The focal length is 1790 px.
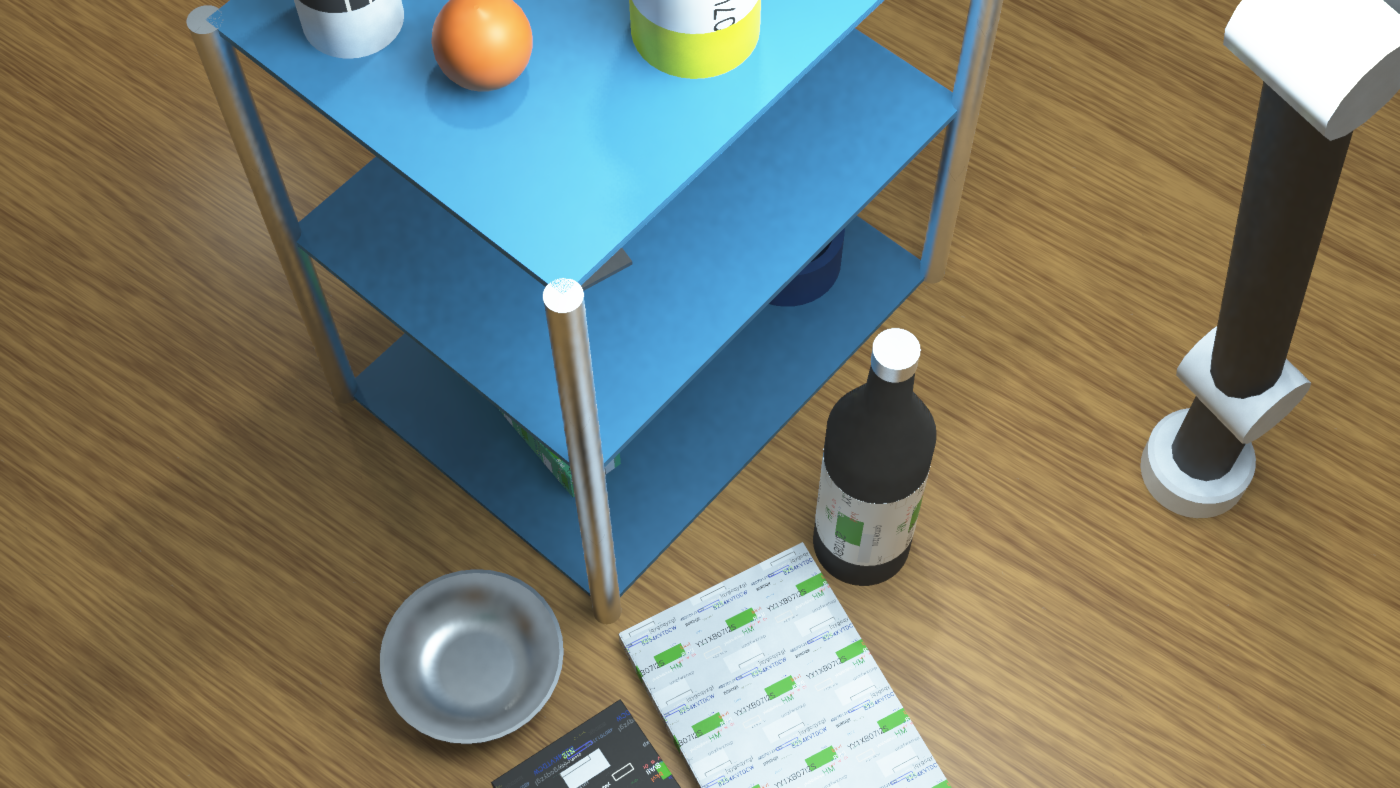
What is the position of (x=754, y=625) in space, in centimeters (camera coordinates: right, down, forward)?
(4.1, 17.4, 134.5)

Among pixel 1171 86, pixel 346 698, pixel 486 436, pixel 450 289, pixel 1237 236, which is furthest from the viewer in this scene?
pixel 1171 86

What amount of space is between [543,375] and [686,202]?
169 millimetres

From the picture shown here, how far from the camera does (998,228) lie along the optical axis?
5.036 ft

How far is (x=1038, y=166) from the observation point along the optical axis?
5.136ft

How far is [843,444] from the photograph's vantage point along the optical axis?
1214 millimetres

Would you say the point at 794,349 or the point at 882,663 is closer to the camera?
the point at 882,663

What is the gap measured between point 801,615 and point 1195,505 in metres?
0.318

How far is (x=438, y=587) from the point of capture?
4.429 ft

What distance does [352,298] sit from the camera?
4.938ft

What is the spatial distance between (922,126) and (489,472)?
434mm

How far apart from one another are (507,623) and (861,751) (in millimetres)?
283

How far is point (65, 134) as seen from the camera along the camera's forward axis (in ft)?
5.210

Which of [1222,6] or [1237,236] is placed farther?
[1222,6]

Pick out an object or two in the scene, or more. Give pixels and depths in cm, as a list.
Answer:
- bowl (471, 656): 134.9 cm
- ball (482, 43): 98.5 cm

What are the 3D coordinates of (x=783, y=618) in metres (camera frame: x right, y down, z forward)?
(0.063, 0.169, 1.348)

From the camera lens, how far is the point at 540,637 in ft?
4.411

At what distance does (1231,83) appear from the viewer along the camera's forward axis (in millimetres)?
1607
